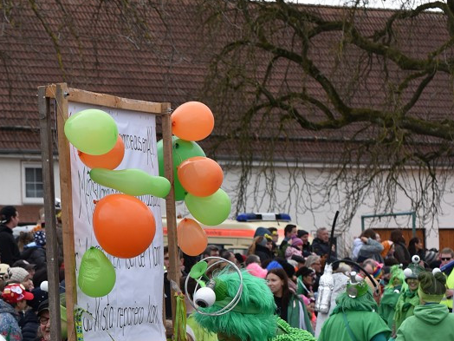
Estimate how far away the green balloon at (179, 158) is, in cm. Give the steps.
Edge pixels: (177, 138), (177, 201)
Physical size ≈ 30.1 cm
Apparent size = 201 - 138 = 63 px
Focal length ≈ 2390 px
Distance from the camera = focal length × physical size / apparent size = 2390 × 30.1 / 63 = 1141.9 cm
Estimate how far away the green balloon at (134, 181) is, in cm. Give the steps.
Edge pixels: (90, 171), (170, 190)
Physical size ≈ 35.0 cm
Apparent size = √((170 - 90)² + (190 - 171)²) = 82 px
Distance from the camera = focal length × physical size / apparent size = 2390 × 35.0 / 82 = 1020.1 cm
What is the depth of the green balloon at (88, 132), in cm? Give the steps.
Edge pixels: (64, 132), (118, 132)
Physical size ≈ 21.3 cm
Apparent size = 118 - 64 = 54 px
Distance from the camera = focal length × physical size / apparent size = 2390 × 21.3 / 54 = 942.7 cm
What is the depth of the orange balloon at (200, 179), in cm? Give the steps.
Edge pixels: (177, 176), (223, 176)
Physical size ≈ 21.4 cm
Apparent size = 223 - 177 = 46 px
Distance from the camera = focal length × physical size / apparent size = 2390 × 21.4 / 46 = 1111.9 cm
